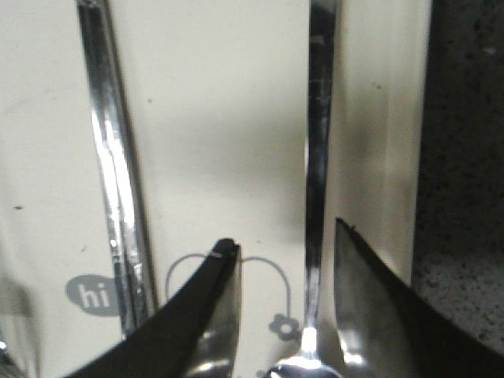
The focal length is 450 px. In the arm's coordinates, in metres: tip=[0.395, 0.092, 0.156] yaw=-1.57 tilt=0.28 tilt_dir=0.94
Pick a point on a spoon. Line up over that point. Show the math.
Spoon: at (305, 364)
Going straight down, the gripper lands at: (316, 220)
Error right in the image ~ -0.005 m
Error up in the image ~ -0.056 m
Image right, in the arm's axes = (cos(yaw), sin(yaw)) = (cos(-1.57), sin(-1.57)) = (0.001, -1.000)
Image up, in the arm's axes = (-sin(yaw), cos(yaw)) = (1.000, 0.001)
Move = error right * image right + error up * image up = -0.005 * (0.001, -1.000) + (-0.056) * (1.000, 0.001) = (-0.056, 0.005) m
New position = tip + move = (0.395, 0.092) + (-0.056, 0.005) = (0.339, 0.097) m
Length of the move = sqrt((-0.056)**2 + 0.005**2) = 0.056 m
Lined up already (within 0.02 m)? 0.056 >= 0.02, so no
